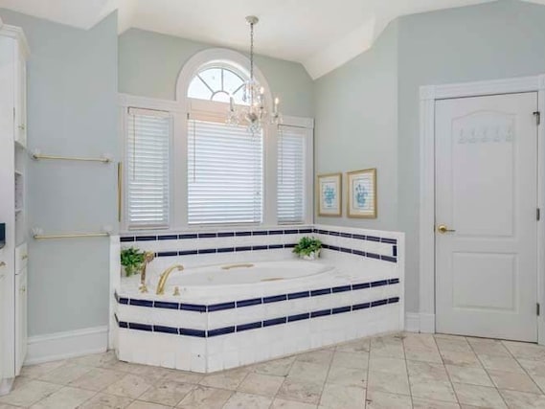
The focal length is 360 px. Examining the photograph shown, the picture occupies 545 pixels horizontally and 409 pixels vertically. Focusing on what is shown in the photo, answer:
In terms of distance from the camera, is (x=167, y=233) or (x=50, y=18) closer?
(x=50, y=18)

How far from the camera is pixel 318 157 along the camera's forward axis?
432 centimetres

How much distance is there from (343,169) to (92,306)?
2.70 metres

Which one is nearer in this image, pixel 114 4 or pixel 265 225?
pixel 114 4

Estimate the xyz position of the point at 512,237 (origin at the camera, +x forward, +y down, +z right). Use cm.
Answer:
(297, 27, 199)

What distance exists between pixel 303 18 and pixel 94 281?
2.88 metres

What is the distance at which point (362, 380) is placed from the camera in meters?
2.32

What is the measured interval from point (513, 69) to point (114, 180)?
335 centimetres

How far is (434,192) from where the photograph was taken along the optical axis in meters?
3.16

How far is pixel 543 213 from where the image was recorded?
287 centimetres

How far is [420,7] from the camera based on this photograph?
3084mm

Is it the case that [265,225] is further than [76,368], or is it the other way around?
[265,225]

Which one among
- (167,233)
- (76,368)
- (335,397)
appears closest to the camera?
(335,397)

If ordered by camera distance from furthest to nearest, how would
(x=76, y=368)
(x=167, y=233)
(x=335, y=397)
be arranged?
(x=167, y=233)
(x=76, y=368)
(x=335, y=397)

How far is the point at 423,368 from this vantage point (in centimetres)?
249

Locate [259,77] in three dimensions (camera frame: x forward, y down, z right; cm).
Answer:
(405, -143, -15)

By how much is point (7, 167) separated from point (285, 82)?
295 centimetres

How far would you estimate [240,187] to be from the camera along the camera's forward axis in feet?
13.2

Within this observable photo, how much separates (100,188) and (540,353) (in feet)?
11.8

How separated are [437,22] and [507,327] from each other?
2664mm

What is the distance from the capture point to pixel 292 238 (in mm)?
4201

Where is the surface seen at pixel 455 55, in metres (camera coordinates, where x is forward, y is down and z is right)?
(3.10, -1.29, 1.58)

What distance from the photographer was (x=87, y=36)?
2.75m
